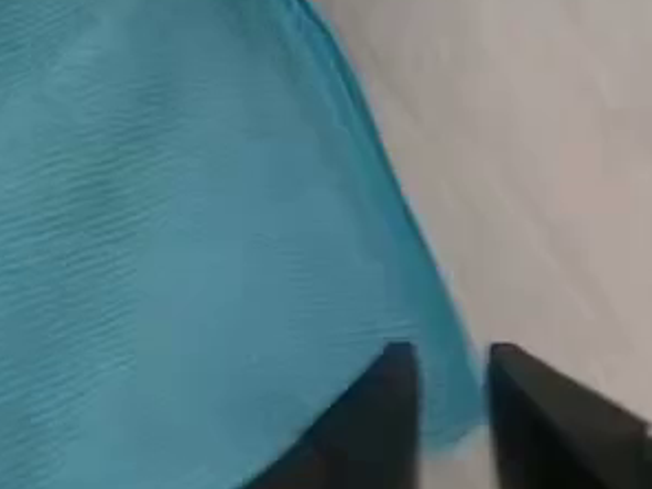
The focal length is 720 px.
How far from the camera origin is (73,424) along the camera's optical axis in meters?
0.147

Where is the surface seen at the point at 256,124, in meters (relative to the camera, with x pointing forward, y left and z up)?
(0.164, 0.015, 0.027)

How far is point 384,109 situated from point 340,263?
41 mm

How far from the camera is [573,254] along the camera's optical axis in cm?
16.0

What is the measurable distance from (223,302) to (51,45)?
0.072m

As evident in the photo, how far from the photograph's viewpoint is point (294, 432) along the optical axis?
0.147 m

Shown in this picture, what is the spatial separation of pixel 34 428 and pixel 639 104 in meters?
0.155

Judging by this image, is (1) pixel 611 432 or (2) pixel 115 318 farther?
(2) pixel 115 318

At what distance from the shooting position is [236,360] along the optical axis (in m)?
0.150

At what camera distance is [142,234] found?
0.156 meters

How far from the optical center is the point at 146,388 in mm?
148

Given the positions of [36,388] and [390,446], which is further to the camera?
[36,388]

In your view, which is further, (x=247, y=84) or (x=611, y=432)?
(x=247, y=84)

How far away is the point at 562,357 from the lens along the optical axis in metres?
0.153

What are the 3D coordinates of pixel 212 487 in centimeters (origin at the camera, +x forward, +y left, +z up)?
(14.4, 2.2, -4.9)

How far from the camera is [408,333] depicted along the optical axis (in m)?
0.152

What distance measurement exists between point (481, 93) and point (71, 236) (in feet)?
0.325

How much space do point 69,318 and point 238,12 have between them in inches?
3.13

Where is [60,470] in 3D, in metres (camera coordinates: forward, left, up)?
(0.145, 0.052, -0.045)

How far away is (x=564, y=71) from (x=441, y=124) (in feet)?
0.114

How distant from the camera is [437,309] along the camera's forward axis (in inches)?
6.07
